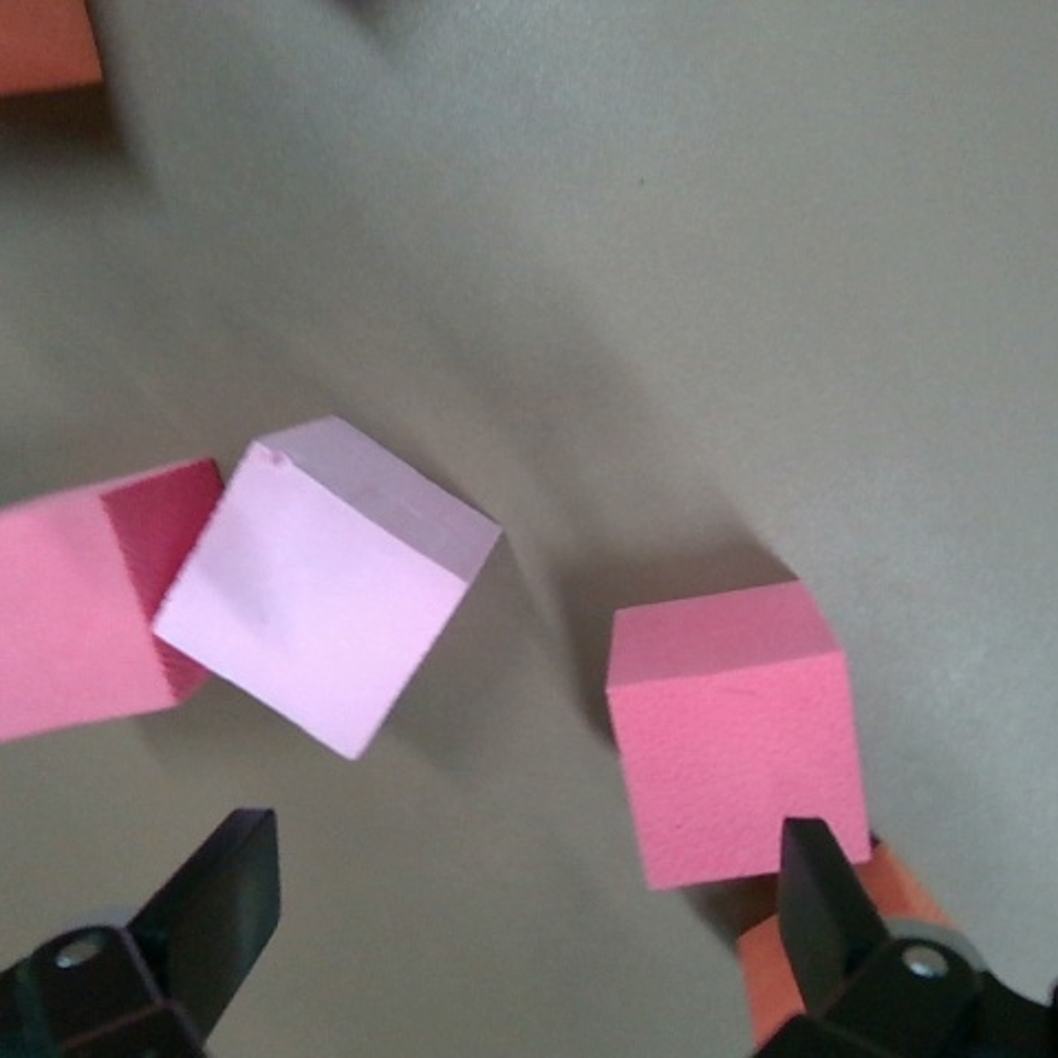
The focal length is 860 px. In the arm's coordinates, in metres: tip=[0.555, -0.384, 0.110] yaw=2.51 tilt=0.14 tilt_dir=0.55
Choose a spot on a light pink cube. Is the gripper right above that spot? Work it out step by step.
Light pink cube: pixel (322, 585)
Where the gripper would land: (570, 653)
Offset right in the picture ≈ -0.057 m
Offset up in the picture ≈ 0.040 m
Picture right, in the arm's axes = (cos(yaw), sin(yaw)) = (cos(2.51), sin(2.51)) = (-0.807, 0.590)
Picture up, in the arm's axes = (-sin(yaw), cos(yaw)) = (-0.590, -0.807)
Move = offset right * picture right + offset up * picture up = -0.057 * (-0.807, 0.590) + 0.040 * (-0.590, -0.807) = (0.022, -0.066) m
New position = tip + move = (0.555, -0.384) + (0.022, -0.066) = (0.577, -0.450) m
Length of the move = sqrt(0.022^2 + (-0.066)^2) = 0.070 m
Lined up (within 0.02 m)? 0.070 >= 0.02, so no
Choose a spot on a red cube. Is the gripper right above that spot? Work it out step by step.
Red cube: pixel (38, 616)
Where the gripper would land: (570, 653)
Offset right in the picture ≈ -0.134 m
Offset up in the picture ≈ 0.032 m
Picture right, in the arm's axes = (cos(yaw), sin(yaw)) = (cos(2.51), sin(2.51)) = (-0.807, 0.590)
Picture up, in the arm's axes = (-sin(yaw), cos(yaw)) = (-0.590, -0.807)
Move = offset right * picture right + offset up * picture up = -0.134 * (-0.807, 0.590) + 0.032 * (-0.590, -0.807) = (0.089, -0.105) m
New position = tip + move = (0.555, -0.384) + (0.089, -0.105) = (0.644, -0.489) m
Length of the move = sqrt(0.089^2 + (-0.105)^2) = 0.138 m
Lined up (within 0.02 m)? 0.138 >= 0.02, so no
